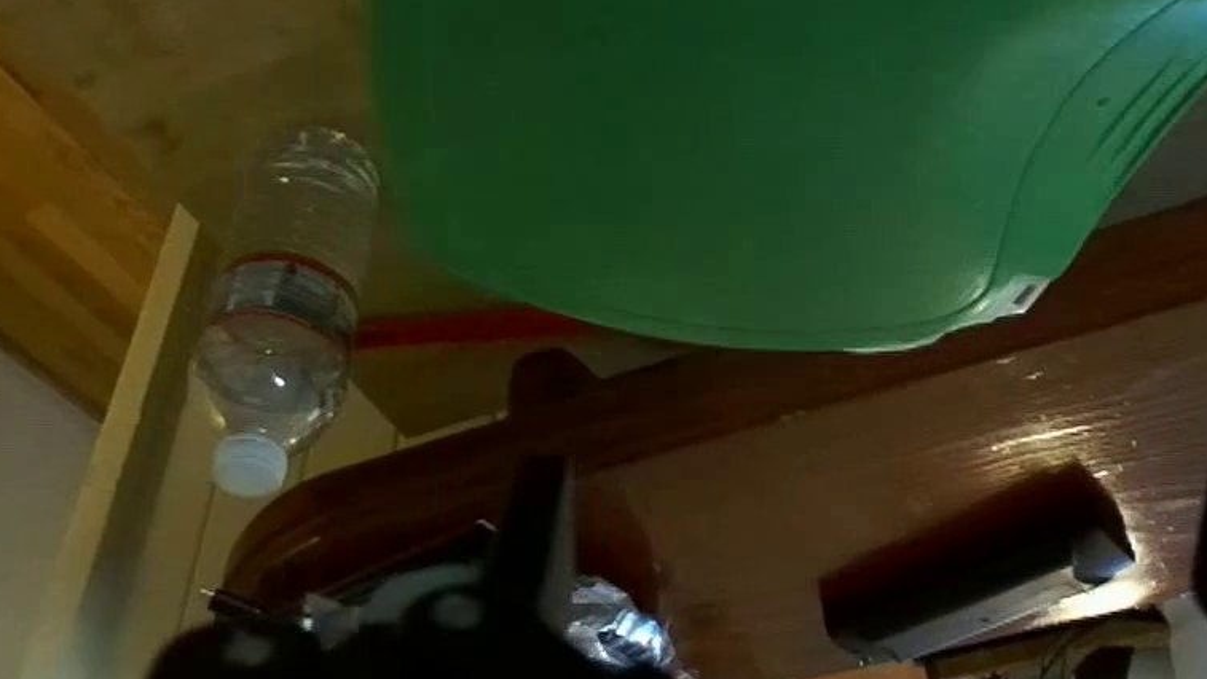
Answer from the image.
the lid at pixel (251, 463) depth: 46.9 centimeters.
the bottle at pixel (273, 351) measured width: 5.8 centimeters.
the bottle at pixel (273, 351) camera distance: 48.4 centimeters.
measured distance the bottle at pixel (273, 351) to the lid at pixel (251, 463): 4.8 centimeters.
